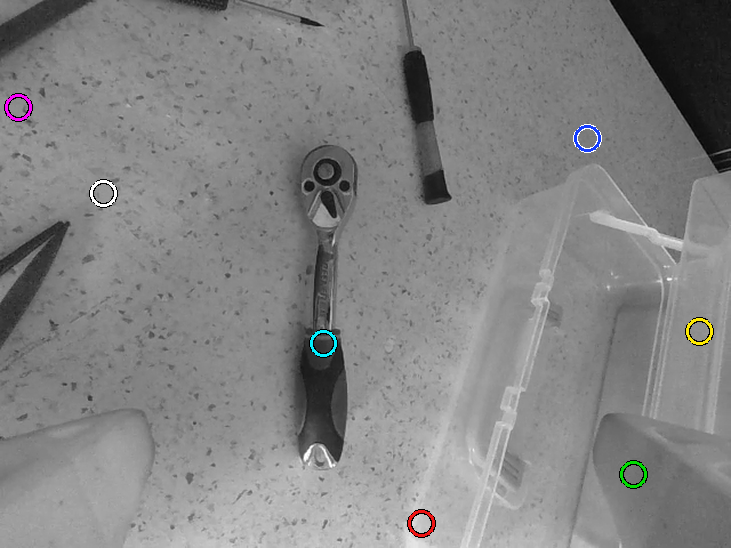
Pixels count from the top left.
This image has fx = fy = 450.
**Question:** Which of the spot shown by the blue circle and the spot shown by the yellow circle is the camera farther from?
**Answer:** the spot shown by the blue circle

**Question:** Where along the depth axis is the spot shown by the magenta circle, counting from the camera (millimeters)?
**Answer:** approx. 159 mm

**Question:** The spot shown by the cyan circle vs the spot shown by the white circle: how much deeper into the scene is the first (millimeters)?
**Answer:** approx. 28 mm

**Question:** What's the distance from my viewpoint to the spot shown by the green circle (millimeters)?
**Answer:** approx. 81 mm

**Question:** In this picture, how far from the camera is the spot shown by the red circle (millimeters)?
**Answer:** approx. 249 mm

